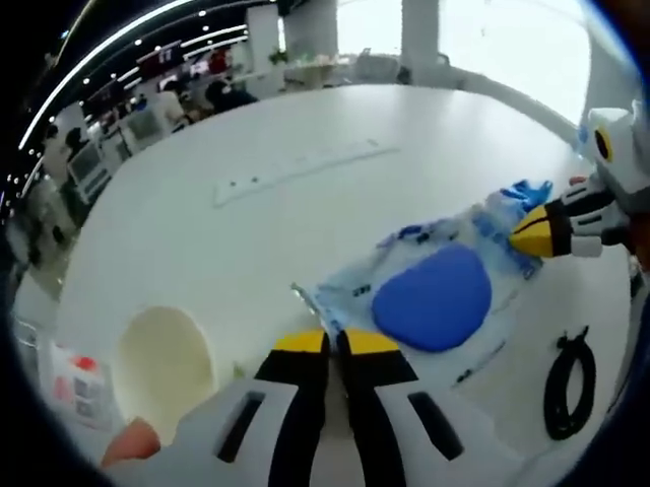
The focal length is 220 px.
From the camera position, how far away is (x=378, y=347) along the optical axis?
89mm

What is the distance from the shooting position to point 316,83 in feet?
8.211

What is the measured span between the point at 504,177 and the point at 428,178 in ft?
0.554

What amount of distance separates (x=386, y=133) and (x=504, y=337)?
37.3 cm

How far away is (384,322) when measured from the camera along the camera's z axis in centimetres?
13.3

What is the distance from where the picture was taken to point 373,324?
13.4cm

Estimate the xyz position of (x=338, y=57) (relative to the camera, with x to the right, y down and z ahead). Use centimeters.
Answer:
(7.2, -262.8, 232.6)

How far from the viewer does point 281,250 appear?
194 mm

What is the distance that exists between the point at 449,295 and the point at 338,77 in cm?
273.5

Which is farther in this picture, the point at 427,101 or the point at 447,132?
the point at 427,101

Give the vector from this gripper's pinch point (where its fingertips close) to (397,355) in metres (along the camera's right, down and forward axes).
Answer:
(0.030, 0.001, -0.044)

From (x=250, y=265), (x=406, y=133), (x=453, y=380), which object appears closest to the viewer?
(x=453, y=380)

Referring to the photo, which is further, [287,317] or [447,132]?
[447,132]

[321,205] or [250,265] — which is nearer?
[250,265]

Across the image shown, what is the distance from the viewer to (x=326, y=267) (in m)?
0.180

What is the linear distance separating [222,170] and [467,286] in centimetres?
35.9

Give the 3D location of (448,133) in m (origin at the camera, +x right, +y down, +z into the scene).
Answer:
(0.250, -0.228, 0.383)

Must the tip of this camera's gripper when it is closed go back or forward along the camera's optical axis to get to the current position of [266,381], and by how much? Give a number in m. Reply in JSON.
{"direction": "back", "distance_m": 0.061}

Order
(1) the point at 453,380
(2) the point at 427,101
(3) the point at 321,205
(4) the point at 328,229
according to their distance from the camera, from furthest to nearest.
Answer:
(2) the point at 427,101
(3) the point at 321,205
(4) the point at 328,229
(1) the point at 453,380

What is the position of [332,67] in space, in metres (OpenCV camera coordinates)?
(-0.016, -2.315, 2.262)

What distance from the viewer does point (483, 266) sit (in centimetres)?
15.7

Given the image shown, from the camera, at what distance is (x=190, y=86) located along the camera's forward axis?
167.1 cm

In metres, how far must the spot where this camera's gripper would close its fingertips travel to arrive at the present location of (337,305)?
0.016

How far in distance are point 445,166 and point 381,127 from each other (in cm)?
17.0

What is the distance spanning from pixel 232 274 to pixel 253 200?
104 millimetres

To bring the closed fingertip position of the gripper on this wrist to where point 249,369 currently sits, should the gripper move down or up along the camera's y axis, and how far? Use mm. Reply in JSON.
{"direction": "down", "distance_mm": 43}

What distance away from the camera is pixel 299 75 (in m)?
2.450
